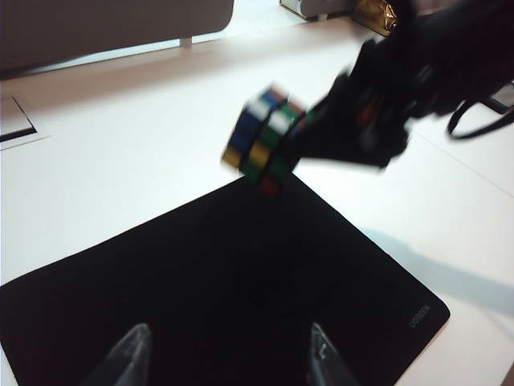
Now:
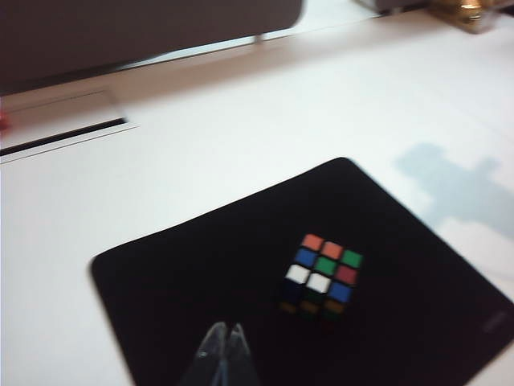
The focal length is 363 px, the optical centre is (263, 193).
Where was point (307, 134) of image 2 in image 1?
hidden
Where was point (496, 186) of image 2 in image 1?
[417, 185]
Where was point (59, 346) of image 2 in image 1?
out of view
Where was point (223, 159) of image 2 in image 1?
[149, 169]
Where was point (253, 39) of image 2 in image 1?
[180, 42]
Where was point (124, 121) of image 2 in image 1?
[34, 130]
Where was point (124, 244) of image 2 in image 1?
[31, 272]
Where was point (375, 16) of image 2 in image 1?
[303, 22]
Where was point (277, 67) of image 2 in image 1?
[205, 72]
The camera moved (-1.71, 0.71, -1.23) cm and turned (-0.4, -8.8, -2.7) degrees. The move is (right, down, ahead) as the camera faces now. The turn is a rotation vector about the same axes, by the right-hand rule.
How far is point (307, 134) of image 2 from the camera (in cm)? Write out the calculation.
Same point in image 1: hidden, so can't triangulate
Depth by eye: about 55.8 cm
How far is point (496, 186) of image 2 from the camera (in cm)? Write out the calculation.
Same point in image 1: (417, 185)
Lens distortion: small
With the camera's turn undone = (417, 185) rotated by (0.4, 8.8, 2.7) degrees = (488, 191)
Disparity in x = 488 - 496 = -8 px, too small to triangulate
Depth by eye: about 51.6 cm
